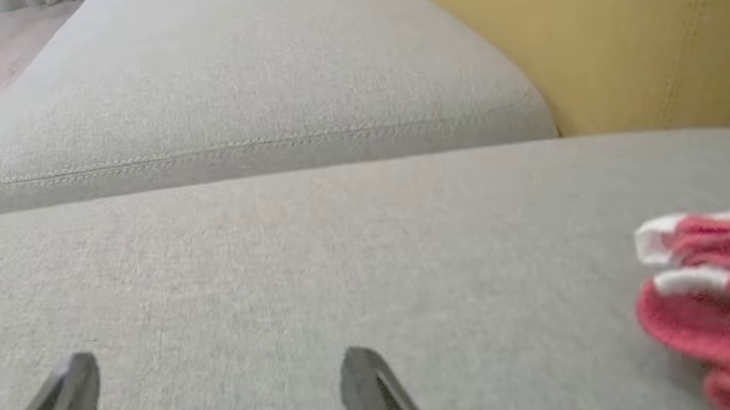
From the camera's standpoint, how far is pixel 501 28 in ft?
2.40

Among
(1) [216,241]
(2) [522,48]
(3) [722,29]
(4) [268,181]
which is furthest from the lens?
(2) [522,48]

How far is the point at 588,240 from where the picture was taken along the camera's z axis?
10.92 inches

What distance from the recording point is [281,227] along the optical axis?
29.1 centimetres

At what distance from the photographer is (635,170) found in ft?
1.14

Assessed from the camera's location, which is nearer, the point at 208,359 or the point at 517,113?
the point at 208,359

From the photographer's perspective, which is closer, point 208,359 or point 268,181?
point 208,359

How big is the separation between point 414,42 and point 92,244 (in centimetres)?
43.8

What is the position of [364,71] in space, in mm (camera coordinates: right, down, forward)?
(-4, -115, 576)

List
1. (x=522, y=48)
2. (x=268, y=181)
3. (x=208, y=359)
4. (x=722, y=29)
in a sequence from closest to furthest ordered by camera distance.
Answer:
(x=208, y=359)
(x=268, y=181)
(x=722, y=29)
(x=522, y=48)

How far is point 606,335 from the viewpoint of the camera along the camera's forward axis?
223 millimetres

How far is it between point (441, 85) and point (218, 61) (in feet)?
0.68

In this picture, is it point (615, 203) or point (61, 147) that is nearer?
point (615, 203)

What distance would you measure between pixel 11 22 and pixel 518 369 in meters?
3.39

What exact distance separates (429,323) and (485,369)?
0.03m

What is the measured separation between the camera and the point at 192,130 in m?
0.51

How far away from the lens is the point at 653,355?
214 mm

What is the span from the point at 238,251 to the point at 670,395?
16.7 centimetres

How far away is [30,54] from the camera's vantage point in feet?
7.51

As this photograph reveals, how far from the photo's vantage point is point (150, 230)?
0.963 ft

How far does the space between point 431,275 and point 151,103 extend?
382 mm

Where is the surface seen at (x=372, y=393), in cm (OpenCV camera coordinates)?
(0.2, 3.0, 9.7)

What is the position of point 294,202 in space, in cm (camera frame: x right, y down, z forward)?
(-3.6, -0.2, 31.8)
